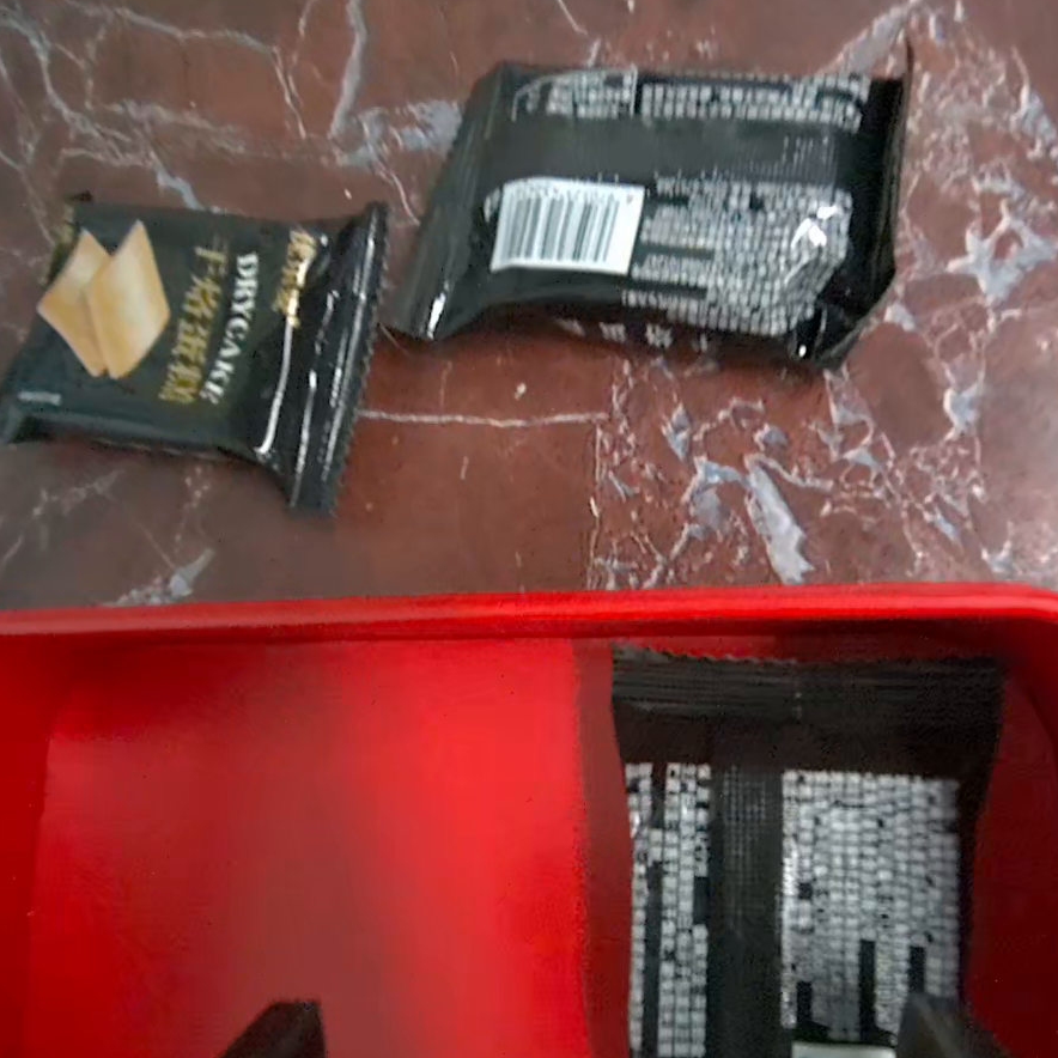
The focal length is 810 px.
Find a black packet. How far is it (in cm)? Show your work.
Location: (654, 208)
Edges: (434, 192), (894, 225)
Size in the image = √((894 − 434)² + (225 − 192)²) = 461 px
Actual size ≈ 8.4 cm
Depth = focal length × actual size / size in the image = 810 × 8.4 / 461 = 14.8 cm
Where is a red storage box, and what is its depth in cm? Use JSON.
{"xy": [24, 841], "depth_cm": 15.2}
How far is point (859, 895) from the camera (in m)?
0.112
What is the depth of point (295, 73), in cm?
17.7
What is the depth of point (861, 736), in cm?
11.6
